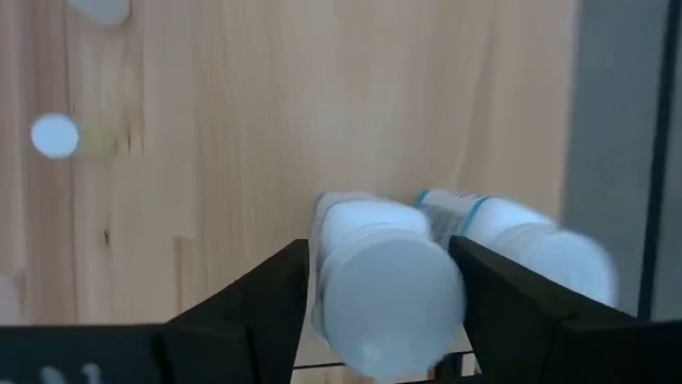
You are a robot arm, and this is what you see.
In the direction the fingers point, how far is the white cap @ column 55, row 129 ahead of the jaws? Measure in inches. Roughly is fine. 5
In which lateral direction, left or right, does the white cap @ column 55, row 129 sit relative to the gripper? left
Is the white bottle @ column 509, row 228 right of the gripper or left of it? right
